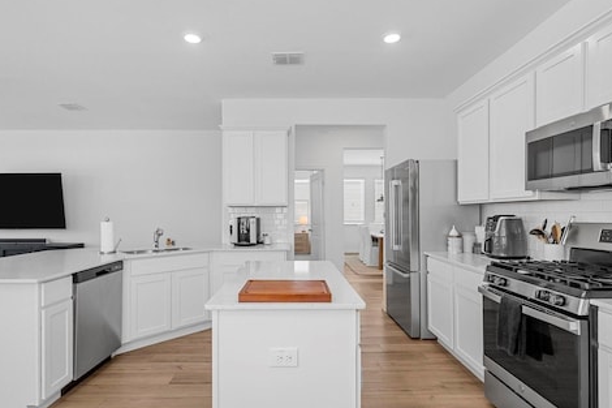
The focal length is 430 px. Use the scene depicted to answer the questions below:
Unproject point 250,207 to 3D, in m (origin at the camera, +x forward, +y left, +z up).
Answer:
(5.24, 0.68, -0.05)

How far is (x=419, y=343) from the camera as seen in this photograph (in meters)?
4.07

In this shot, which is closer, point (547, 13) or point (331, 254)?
point (547, 13)

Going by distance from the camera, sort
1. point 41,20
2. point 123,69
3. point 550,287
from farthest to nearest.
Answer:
point 123,69 > point 41,20 > point 550,287

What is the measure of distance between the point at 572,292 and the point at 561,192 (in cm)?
117

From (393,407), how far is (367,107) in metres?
3.46

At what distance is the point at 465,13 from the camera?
303cm

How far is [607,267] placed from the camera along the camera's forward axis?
247 cm

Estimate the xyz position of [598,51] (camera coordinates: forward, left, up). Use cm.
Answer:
(239, -158, 82)

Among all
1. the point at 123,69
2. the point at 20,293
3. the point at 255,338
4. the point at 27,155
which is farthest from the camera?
the point at 27,155

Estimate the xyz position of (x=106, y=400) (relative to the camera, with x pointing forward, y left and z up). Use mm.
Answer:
(2847, 1359, -1335)

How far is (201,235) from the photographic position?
22.1ft

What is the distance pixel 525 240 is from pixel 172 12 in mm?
3106

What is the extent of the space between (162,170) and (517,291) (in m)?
5.65

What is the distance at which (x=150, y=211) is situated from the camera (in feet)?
22.0

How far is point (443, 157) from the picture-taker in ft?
17.0

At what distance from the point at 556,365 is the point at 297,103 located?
3.87 metres

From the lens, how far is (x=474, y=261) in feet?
11.3

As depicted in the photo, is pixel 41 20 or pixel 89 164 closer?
pixel 41 20

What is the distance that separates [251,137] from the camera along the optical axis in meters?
4.98

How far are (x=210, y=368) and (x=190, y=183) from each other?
3.81 m

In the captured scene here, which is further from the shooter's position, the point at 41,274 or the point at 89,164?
the point at 89,164

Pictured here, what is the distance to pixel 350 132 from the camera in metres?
7.28
